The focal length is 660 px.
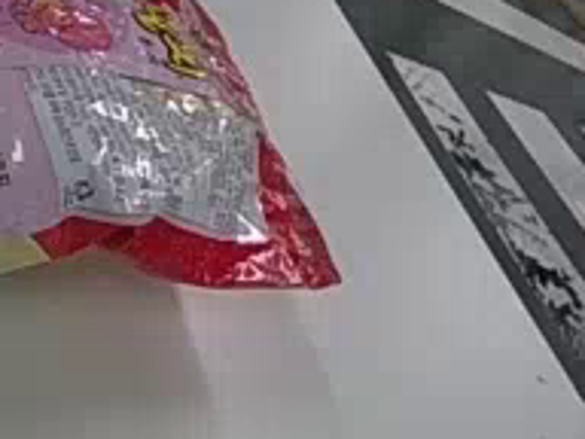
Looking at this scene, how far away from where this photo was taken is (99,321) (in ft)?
0.82

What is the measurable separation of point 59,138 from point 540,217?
276.9 cm

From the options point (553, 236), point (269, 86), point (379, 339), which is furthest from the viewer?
point (553, 236)

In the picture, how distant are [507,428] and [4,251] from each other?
0.29 metres

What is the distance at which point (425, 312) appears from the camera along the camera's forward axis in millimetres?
391

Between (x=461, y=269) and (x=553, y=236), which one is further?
(x=553, y=236)

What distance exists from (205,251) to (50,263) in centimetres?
6.7

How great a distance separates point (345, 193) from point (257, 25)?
0.527 ft

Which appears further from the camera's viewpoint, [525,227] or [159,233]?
[525,227]

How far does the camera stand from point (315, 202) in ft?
1.29

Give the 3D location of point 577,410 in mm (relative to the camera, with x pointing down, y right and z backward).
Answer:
(113, 167, -428)

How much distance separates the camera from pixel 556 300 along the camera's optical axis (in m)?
2.35

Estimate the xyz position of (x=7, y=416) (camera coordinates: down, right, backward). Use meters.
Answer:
(0.064, -0.092, -0.207)

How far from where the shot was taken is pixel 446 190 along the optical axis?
0.51m

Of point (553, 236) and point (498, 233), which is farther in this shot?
point (553, 236)

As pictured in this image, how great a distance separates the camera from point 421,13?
3580mm

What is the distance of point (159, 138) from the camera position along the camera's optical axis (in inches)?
8.23

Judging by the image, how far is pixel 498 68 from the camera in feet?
12.24

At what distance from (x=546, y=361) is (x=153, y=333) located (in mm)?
280

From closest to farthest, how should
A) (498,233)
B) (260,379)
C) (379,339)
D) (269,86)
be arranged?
(260,379) < (379,339) < (269,86) < (498,233)

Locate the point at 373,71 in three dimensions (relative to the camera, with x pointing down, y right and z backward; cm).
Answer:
(-12.6, 6.6, -56.7)

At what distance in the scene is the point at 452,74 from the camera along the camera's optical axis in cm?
322.8

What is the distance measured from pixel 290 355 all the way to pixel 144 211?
13.4cm
